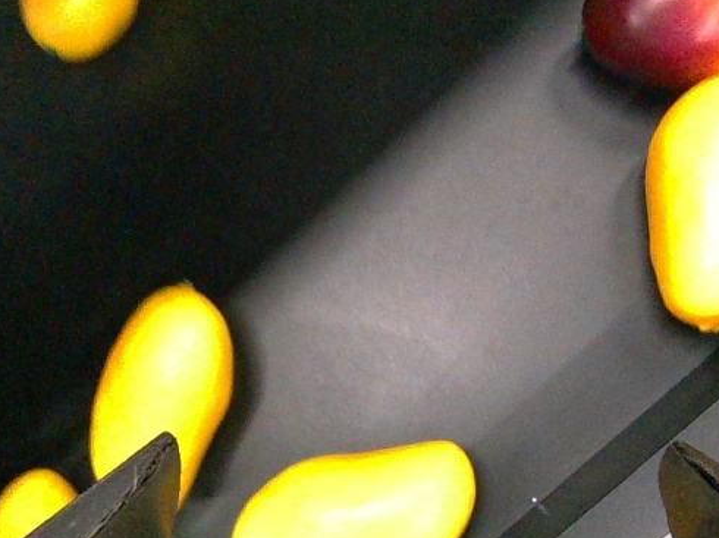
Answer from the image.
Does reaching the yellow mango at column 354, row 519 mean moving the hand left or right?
left

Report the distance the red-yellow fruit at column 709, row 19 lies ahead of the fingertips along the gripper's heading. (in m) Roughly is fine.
0.17 m

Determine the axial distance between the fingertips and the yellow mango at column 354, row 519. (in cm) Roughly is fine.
8 cm

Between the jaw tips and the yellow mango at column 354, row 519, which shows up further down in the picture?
the yellow mango at column 354, row 519

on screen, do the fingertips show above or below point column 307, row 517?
above

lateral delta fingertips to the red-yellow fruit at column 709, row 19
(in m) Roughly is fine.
right by 0.12 m

